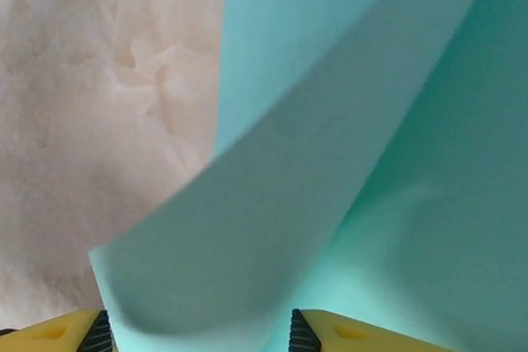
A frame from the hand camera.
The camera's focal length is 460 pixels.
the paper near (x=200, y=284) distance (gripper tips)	1.2 centimeters
